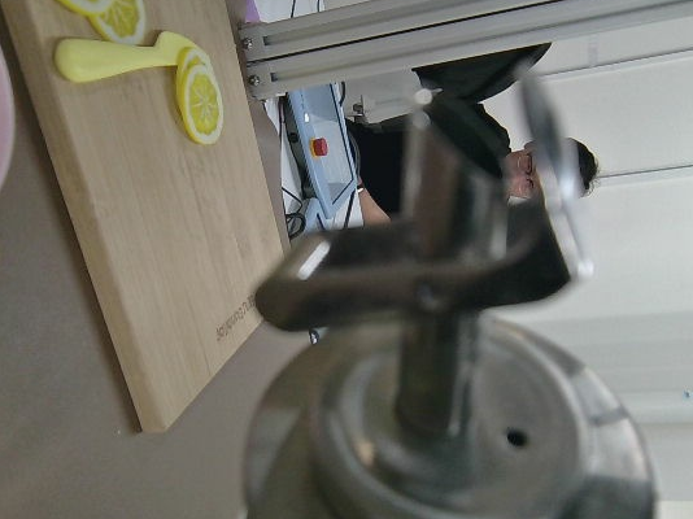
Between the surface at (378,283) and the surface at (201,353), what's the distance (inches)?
Around 12.1 inches.
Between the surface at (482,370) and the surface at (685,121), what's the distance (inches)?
Around 95.0 inches.
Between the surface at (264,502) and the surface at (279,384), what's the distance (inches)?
Around 1.4 inches.
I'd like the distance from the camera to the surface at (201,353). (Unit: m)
Approximately 0.421 metres.
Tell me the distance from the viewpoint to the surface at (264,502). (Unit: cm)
The camera is 15.4 centimetres from the surface at (264,502).
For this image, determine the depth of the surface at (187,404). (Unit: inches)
Around 15.6 inches.
